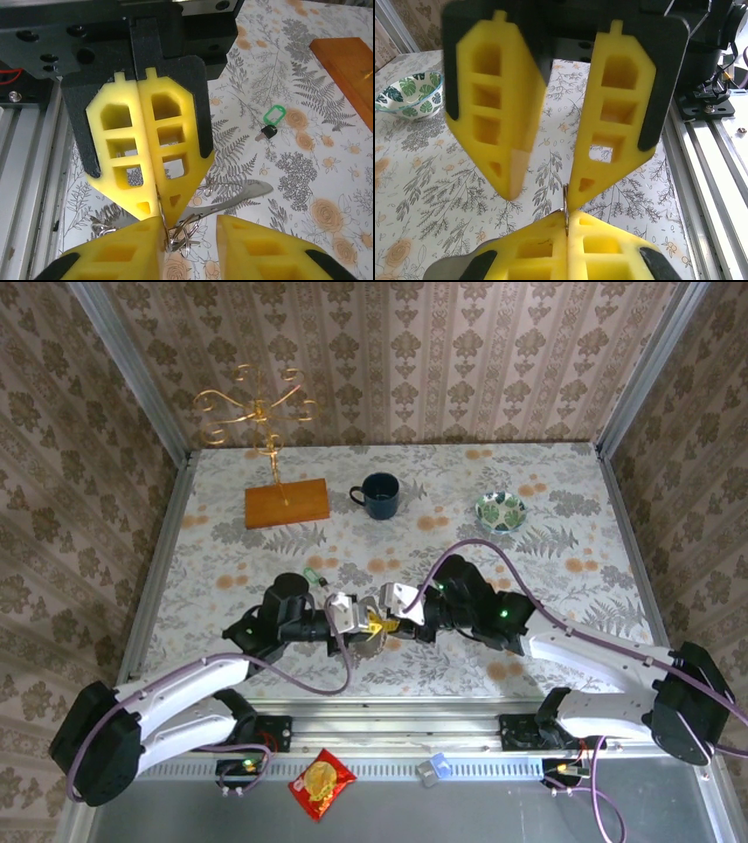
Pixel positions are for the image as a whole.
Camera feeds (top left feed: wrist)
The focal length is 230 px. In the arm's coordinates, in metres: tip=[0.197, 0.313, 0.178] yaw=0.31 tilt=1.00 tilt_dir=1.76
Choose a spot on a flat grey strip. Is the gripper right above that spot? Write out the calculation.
Flat grey strip: at (240, 196)
Going straight down, the gripper lands at: (161, 257)
Gap right in the image ≈ 0.093 m
Gap up in the image ≈ 0.066 m
Image right, in the arm's axes = (cos(yaw), sin(yaw)) = (cos(0.31), sin(0.31)) = (0.952, 0.305)
Image up, in the arm's axes = (-sin(yaw), cos(yaw)) = (-0.305, 0.952)
Move = gap right * image right + gap up * image up = 0.093 * (0.952, 0.305) + 0.066 * (-0.305, 0.952) = (0.068, 0.091) m
Goal = tip + move = (0.197, 0.313) + (0.068, 0.091) = (0.265, 0.404) m
Distance to move = sqrt(0.068^2 + 0.091^2) = 0.114 m
Lined up (within 0.02 m)? 0.114 >= 0.02, so no
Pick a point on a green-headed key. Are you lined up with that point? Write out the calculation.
Green-headed key: at (272, 114)
Going straight down, the gripper lands at: (161, 257)
Gap right in the image ≈ 0.160 m
Gap up in the image ≈ 0.194 m
Image right, in the arm's axes = (cos(yaw), sin(yaw)) = (cos(0.31), sin(0.31)) = (0.952, 0.305)
Image up, in the arm's axes = (-sin(yaw), cos(yaw)) = (-0.305, 0.952)
Move = gap right * image right + gap up * image up = 0.160 * (0.952, 0.305) + 0.194 * (-0.305, 0.952) = (0.093, 0.233) m
Goal = tip + move = (0.197, 0.313) + (0.093, 0.233) = (0.290, 0.546) m
Distance to move = sqrt(0.093^2 + 0.233^2) = 0.251 m
Lined up (within 0.02 m)? 0.251 >= 0.02, so no
